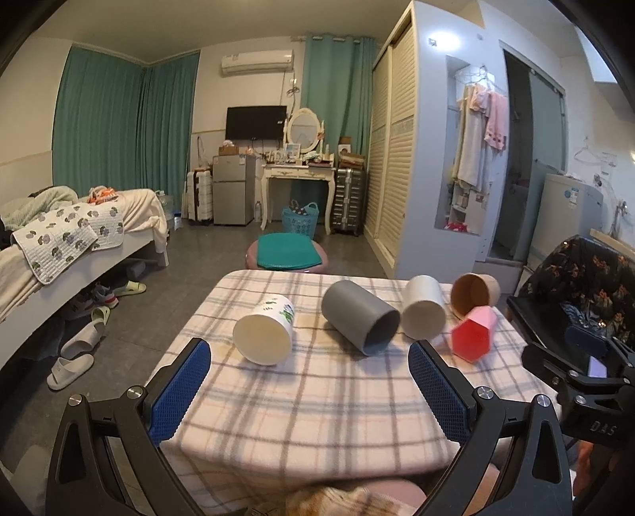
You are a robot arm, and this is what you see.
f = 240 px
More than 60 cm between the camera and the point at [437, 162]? Yep
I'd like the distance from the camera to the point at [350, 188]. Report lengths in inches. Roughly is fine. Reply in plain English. From the lens, the point at [350, 188] is about 94 in away.
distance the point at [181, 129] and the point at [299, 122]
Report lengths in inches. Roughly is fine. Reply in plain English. The distance separating the point at [181, 129] and the point at [299, 122] is roughly 65 in.
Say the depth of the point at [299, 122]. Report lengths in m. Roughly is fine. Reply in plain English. Seen from the camera, the point at [299, 122] lies at a depth of 2.43 m.
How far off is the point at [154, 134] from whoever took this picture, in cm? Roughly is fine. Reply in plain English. Along the camera's viewing axis, the point at [154, 134] is 259 cm out.
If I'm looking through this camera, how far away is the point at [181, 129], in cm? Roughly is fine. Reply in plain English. The distance from the camera to the point at [181, 129] is 257 cm.
